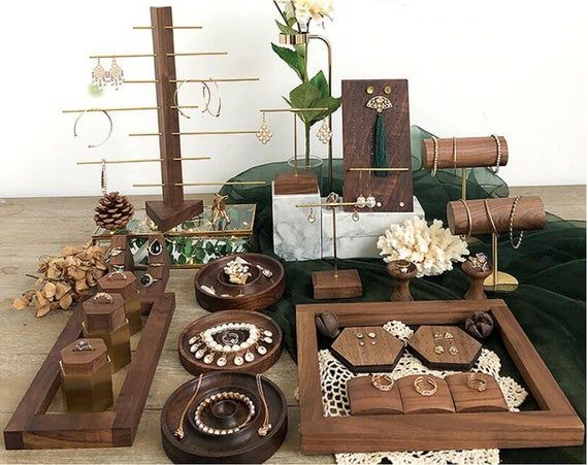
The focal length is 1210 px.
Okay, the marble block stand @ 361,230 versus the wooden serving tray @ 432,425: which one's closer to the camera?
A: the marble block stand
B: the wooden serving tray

B

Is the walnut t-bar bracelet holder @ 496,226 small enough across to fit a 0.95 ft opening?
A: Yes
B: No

A

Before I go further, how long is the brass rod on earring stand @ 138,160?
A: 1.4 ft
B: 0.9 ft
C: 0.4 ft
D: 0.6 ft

D

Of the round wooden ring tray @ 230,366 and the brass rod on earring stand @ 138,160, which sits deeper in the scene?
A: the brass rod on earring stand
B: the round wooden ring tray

A

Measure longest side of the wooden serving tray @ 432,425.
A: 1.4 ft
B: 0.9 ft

B

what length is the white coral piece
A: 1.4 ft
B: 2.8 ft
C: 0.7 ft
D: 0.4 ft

D

